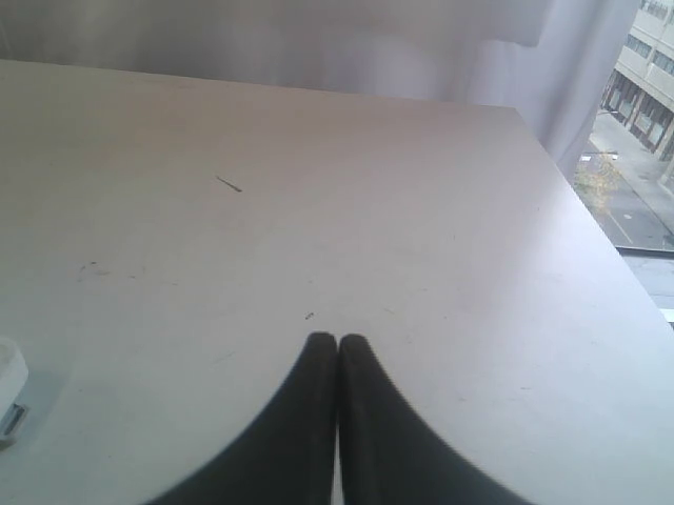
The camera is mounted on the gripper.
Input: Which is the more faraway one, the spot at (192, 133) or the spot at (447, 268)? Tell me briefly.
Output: I'd go with the spot at (192, 133).
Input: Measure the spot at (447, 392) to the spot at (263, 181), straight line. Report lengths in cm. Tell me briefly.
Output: I'd say 24.4 cm.
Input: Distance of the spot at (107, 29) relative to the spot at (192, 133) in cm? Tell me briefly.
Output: It comes to 25.3 cm.
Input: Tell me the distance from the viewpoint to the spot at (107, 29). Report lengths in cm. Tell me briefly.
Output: 65.2 cm from the camera.
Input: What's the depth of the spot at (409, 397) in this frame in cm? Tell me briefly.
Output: I'd say 27.1 cm.
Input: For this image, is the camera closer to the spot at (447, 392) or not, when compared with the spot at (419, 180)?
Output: Yes
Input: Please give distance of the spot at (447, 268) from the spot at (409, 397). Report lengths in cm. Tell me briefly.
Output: approx 12.0 cm
